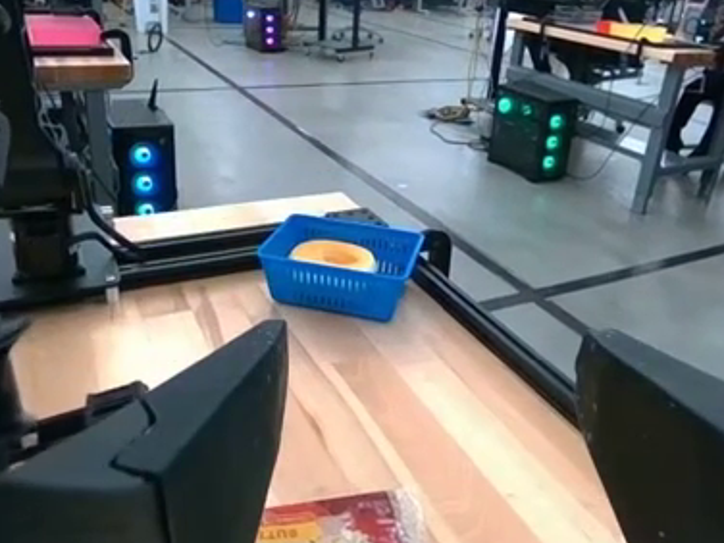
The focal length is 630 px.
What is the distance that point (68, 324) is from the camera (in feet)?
1.96

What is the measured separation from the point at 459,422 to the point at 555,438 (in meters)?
0.08

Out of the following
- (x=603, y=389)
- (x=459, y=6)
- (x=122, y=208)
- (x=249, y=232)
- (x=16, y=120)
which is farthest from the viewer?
(x=459, y=6)

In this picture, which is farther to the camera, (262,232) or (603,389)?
(262,232)

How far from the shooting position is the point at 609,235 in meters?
2.96

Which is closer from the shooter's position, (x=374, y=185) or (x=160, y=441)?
(x=160, y=441)

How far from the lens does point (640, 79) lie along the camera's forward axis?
3.55 meters

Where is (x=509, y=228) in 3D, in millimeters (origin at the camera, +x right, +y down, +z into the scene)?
(703, -209, 2950)

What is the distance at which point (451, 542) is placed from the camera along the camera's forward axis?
15.94 inches

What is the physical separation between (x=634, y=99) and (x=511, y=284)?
146.7 centimetres

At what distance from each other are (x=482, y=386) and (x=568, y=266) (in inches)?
88.09

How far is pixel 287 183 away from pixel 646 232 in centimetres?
181.6

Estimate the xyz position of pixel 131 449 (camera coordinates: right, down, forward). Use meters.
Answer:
(-0.023, 0.018, 0.063)

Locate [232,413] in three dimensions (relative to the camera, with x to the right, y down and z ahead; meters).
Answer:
(-0.015, 0.017, 0.076)

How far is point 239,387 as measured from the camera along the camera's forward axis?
0.08 m

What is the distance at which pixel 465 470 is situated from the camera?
1.511 feet

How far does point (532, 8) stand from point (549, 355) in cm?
234.4

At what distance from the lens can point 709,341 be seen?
2201mm

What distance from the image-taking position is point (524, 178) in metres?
3.61

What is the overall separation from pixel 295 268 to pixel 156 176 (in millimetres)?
2114

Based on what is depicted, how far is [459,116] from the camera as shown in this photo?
4.57m

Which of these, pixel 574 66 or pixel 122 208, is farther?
pixel 574 66

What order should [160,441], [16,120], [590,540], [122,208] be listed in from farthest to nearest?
[122,208] > [16,120] > [590,540] > [160,441]
